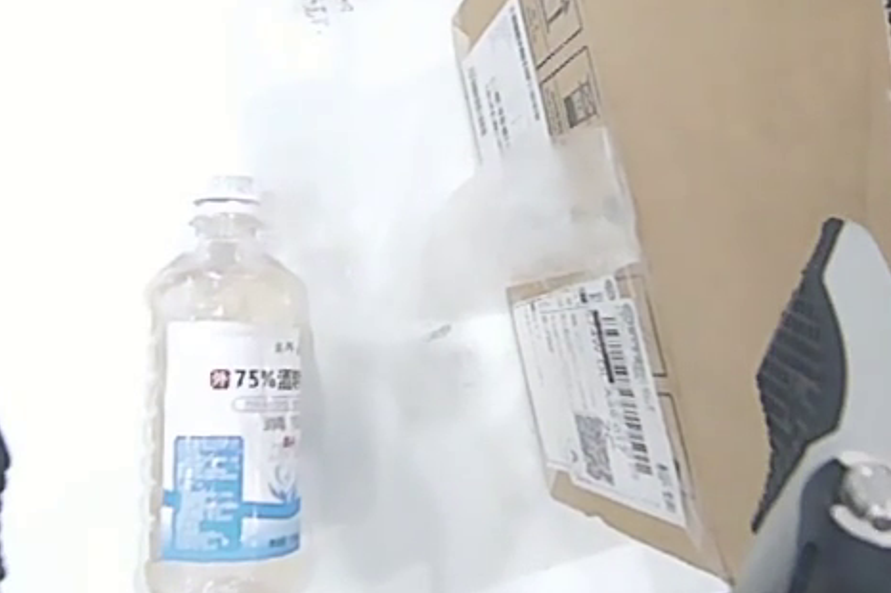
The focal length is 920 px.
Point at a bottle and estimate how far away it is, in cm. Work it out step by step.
Location: (228, 312)
Edge pixels: (147, 403), (300, 404)
Size in pixels = √((300 − 147)² + (404 − 403)²) = 153 px
Actual size ≈ 6.1 cm
Depth = focal length × actual size ÷ size in pixels = 920 × 6.1 ÷ 153 = 36.7 cm
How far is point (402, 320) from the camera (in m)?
0.430
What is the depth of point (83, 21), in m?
0.431
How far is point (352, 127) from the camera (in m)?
0.442
